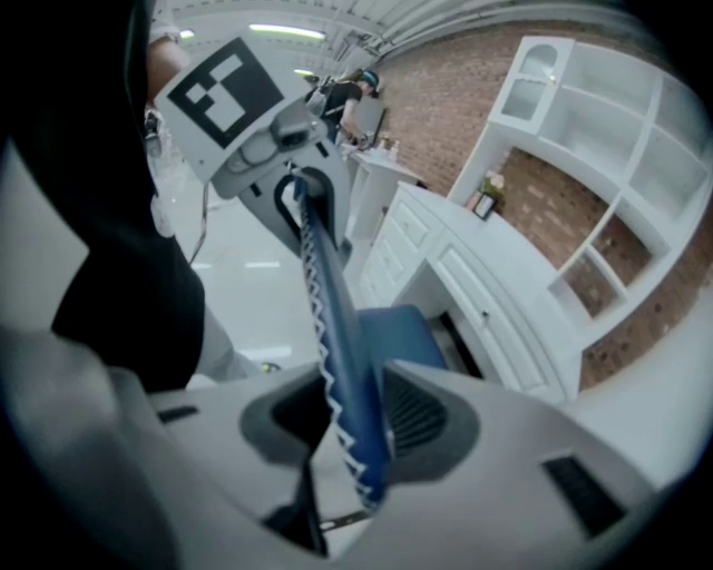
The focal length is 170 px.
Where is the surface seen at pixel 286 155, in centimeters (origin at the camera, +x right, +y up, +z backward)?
(-6.2, 10.2, -10.9)

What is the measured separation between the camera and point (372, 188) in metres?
1.32

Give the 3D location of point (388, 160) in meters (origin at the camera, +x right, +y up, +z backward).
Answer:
(0.261, 1.299, -1.564)

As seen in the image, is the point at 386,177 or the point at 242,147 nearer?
the point at 242,147

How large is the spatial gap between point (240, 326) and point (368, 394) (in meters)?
1.01

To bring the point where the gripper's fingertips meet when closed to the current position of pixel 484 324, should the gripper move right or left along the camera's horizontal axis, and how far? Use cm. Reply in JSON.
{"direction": "right", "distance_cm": 36.0}

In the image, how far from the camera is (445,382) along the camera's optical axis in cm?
6.1

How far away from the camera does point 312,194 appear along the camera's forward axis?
0.17 metres

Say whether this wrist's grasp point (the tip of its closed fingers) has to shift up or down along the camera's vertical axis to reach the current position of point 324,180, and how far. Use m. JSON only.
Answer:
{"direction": "up", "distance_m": 0.149}

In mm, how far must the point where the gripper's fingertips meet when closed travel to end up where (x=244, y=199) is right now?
153

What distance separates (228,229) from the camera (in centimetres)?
121.2

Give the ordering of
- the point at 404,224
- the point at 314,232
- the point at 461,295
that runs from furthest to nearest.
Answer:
the point at 404,224
the point at 461,295
the point at 314,232

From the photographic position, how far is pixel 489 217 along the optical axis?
2.837ft

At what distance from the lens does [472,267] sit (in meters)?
0.46

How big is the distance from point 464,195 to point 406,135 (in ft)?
4.54

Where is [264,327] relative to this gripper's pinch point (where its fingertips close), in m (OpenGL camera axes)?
(-0.545, -0.209, -0.718)

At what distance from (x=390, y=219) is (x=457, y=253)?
1.506ft

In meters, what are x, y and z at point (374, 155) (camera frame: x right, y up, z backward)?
(0.121, 1.414, -1.613)

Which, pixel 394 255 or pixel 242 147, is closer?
pixel 242 147

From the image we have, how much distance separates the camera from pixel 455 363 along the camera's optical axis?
104.1 cm

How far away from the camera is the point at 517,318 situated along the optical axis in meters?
0.33

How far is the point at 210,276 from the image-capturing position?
2.919ft

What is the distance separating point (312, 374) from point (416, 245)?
2.282 ft

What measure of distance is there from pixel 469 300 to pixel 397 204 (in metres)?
0.58

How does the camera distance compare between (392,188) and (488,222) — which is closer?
(488,222)

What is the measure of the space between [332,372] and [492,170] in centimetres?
134.8

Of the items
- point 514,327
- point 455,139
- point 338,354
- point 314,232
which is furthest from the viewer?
point 455,139
